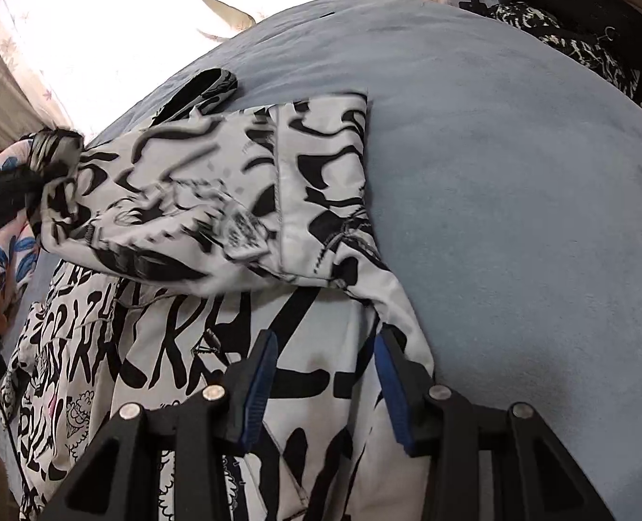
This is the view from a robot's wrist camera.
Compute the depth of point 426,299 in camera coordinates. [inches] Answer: 5.6 in
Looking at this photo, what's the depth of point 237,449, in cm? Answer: 6.0 cm
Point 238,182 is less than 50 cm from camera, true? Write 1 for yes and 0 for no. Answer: 1
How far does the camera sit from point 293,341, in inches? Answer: 6.2 in
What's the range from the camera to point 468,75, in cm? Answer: 24.2 cm
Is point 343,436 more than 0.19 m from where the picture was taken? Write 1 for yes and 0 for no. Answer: 0
